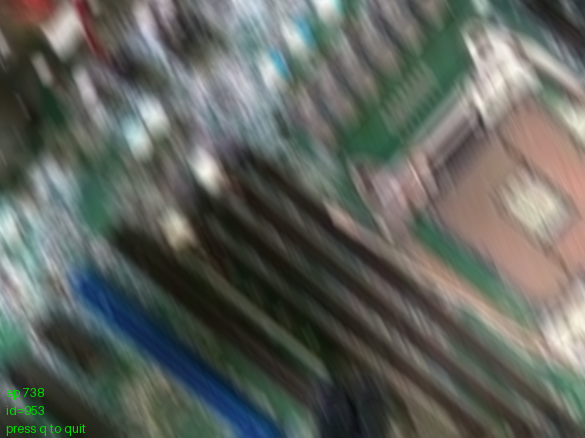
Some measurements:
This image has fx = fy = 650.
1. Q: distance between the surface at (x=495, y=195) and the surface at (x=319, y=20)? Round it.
0.08m.
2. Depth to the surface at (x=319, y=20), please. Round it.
0.21m.
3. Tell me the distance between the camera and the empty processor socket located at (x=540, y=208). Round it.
0.20m.
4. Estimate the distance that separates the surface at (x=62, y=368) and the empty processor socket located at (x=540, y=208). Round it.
0.17m.
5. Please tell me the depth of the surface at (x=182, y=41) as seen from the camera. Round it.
0.21m.
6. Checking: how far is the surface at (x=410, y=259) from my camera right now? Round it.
0.21m.
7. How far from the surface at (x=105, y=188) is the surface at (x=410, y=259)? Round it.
0.11m.
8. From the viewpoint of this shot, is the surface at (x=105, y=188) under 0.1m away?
No.
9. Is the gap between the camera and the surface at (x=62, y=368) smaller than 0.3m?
Yes.
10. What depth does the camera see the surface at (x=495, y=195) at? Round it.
0.20m.
